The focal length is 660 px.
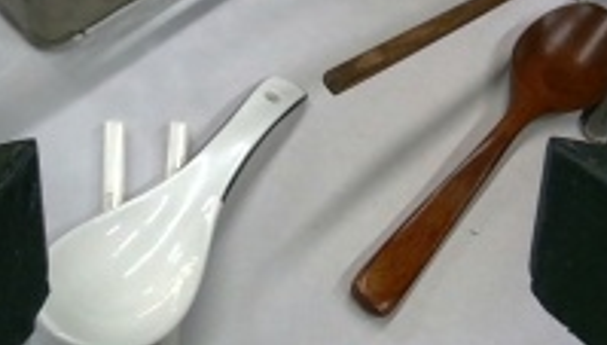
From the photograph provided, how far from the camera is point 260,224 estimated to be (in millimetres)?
229

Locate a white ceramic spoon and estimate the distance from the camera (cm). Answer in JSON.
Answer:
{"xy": [163, 254], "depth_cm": 20.1}

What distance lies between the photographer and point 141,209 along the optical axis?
20.7 cm

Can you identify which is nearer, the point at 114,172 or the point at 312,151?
the point at 114,172

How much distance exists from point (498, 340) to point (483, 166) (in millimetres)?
63

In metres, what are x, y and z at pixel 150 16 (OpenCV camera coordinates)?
(-0.063, -0.064, 0.264)

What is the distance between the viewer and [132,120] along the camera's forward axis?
23.7 centimetres

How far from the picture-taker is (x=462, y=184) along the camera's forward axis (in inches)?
9.79

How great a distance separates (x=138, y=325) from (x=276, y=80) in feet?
0.372

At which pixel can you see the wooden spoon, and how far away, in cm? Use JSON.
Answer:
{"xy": [489, 141], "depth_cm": 26.0}

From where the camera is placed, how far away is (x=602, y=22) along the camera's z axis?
28.8 centimetres

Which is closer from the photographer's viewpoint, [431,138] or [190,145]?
[190,145]

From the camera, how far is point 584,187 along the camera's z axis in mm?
90

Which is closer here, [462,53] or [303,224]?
[303,224]

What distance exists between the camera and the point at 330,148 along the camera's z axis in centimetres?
25.2

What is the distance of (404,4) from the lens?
0.989 ft

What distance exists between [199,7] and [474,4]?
124 mm

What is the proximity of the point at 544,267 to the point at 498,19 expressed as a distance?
0.234 meters

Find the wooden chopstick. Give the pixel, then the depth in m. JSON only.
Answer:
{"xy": [446, 29], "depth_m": 0.291}

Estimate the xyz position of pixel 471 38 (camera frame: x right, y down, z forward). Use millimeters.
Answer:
(74, -60, 301)
